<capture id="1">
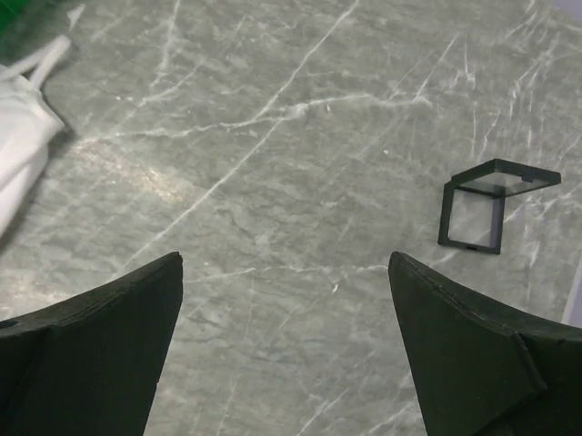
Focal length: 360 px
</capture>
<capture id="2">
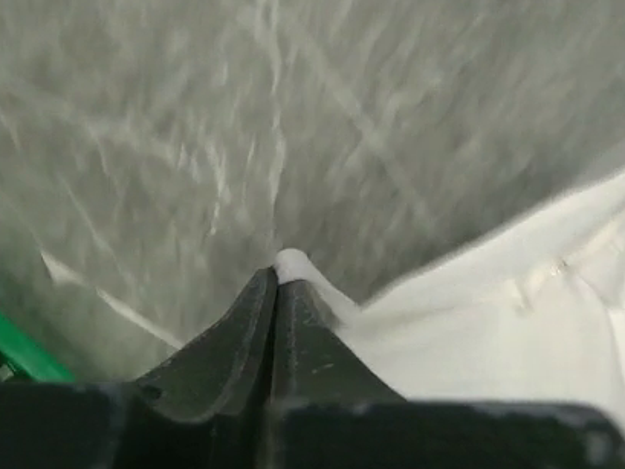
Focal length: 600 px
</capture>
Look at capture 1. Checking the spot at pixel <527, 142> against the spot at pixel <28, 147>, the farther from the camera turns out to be the spot at pixel <527, 142>.
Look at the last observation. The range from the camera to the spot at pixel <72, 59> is thirty-six centimetres.
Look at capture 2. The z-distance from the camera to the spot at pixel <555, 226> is twenty-seven centimetres.
